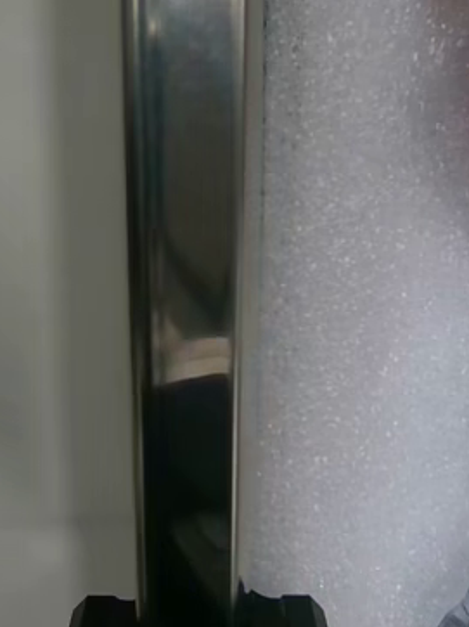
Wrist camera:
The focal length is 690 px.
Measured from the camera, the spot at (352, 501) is 118 mm away.
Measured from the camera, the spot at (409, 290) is 107 mm away.
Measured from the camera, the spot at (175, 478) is 83 mm away.
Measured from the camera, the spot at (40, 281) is 97 mm away.
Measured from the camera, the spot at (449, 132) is 99 mm away.
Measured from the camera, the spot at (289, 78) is 93 mm away.
